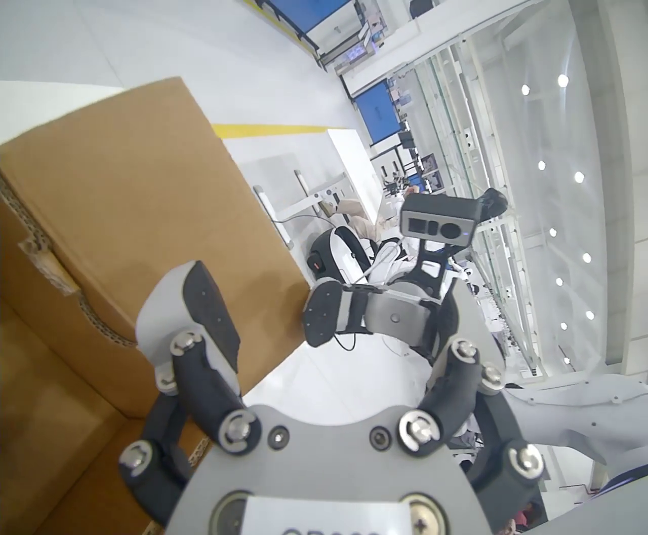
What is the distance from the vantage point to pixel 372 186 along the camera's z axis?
177.8 cm

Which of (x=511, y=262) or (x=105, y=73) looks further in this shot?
(x=511, y=262)

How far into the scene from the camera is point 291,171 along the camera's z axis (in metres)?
2.233

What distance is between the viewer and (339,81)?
5.365 meters

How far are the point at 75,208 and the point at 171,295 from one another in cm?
12.2

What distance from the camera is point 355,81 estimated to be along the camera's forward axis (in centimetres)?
537.5

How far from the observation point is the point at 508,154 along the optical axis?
5.729 meters

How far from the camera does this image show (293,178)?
221.9 centimetres

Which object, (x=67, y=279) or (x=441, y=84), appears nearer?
(x=67, y=279)

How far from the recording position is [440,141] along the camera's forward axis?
19.729 ft

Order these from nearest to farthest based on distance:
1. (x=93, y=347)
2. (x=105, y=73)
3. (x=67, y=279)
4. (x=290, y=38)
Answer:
(x=67, y=279)
(x=93, y=347)
(x=105, y=73)
(x=290, y=38)

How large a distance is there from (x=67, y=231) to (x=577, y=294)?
8.036 metres

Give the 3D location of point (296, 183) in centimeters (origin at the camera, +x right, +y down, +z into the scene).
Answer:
(-32.0, -77.8, 223.6)

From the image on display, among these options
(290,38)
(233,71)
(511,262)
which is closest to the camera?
(233,71)

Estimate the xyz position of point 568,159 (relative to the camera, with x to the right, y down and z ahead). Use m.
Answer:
(4.962, -2.251, 4.667)

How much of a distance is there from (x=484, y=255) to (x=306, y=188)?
622.8 cm

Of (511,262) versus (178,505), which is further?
(511,262)

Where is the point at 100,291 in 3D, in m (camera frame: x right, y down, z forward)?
(-0.145, 0.015, 0.145)

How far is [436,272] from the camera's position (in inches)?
11.42

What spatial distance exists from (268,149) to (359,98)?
16.540ft

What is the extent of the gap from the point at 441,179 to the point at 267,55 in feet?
17.341

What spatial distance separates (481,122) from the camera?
554.1 cm

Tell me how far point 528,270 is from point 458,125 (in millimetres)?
4143
